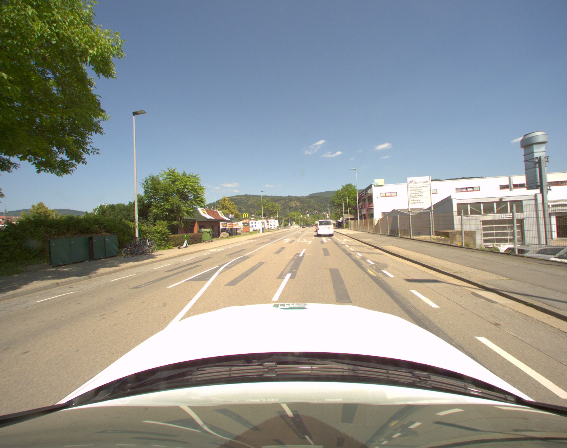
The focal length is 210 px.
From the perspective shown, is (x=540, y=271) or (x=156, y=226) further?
(x=156, y=226)

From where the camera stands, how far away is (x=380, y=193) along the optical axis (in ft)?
144

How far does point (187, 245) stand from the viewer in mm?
17629

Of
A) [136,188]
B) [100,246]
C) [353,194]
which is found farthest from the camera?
[353,194]

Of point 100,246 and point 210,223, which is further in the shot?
point 210,223

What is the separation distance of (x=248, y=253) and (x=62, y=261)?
8394mm

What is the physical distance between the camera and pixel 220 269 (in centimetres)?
774

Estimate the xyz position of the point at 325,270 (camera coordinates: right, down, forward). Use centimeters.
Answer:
(120, 150, 671)

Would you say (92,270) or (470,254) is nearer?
(470,254)

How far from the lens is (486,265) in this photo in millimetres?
6042

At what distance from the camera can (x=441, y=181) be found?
139ft

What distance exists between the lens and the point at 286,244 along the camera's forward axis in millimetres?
15924

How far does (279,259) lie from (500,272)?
6.96 metres

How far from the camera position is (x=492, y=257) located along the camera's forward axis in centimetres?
688

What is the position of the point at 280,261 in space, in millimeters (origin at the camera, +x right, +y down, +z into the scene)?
(-278, 1559, 8673)

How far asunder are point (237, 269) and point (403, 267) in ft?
18.6

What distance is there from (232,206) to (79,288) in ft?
219

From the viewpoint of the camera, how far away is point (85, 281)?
7476 mm

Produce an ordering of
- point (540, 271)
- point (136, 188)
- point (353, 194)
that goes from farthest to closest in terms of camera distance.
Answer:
point (353, 194) → point (136, 188) → point (540, 271)

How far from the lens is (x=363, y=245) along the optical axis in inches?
545

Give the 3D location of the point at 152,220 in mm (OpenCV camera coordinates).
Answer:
(-10330, -167, 16266)

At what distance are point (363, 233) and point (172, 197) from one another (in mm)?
18730

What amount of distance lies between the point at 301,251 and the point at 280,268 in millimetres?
4184
